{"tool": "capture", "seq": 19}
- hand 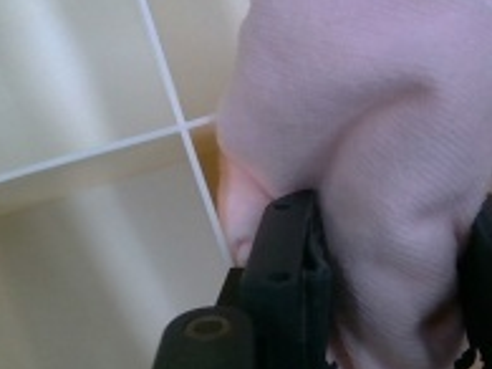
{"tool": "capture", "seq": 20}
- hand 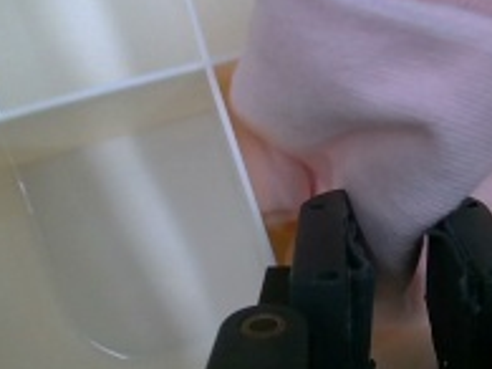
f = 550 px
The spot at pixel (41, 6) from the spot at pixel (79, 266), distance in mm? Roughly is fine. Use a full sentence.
In the real scene, the spot at pixel (41, 6) and the spot at pixel (79, 266) are separated by 65 millimetres, point to point.
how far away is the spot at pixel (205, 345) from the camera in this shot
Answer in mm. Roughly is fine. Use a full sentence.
Relative to the camera, the spot at pixel (205, 345) sits at a depth of 147 millimetres.
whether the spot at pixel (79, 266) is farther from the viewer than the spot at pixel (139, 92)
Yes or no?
Yes.
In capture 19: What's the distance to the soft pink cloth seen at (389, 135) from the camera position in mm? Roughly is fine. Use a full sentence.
Relative to the camera, the soft pink cloth seen at (389, 135) sits at a depth of 78 millimetres.
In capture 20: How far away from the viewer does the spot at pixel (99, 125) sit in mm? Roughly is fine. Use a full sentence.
The distance between the camera and the spot at pixel (99, 125) comes out to 125 millimetres.
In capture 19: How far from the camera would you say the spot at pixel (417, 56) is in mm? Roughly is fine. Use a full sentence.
The z-distance from the camera to the spot at pixel (417, 56) is 74 millimetres.
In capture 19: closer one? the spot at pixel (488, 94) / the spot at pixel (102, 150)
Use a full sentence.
Comparing how far the spot at pixel (488, 94) and the spot at pixel (102, 150) are from the camera, the nearer is the spot at pixel (488, 94).
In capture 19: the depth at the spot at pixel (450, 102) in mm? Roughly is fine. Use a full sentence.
The scene depth at the spot at pixel (450, 102) is 73 millimetres.
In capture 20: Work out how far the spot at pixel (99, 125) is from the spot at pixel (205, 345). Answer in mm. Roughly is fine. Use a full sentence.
The estimated distance from the spot at pixel (205, 345) to the spot at pixel (99, 125) is 63 millimetres.
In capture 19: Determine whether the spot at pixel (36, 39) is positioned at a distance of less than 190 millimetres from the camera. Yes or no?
Yes.
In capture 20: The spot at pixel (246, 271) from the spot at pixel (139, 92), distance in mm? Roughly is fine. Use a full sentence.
The distance separating the spot at pixel (246, 271) and the spot at pixel (139, 92) is roughly 61 millimetres.
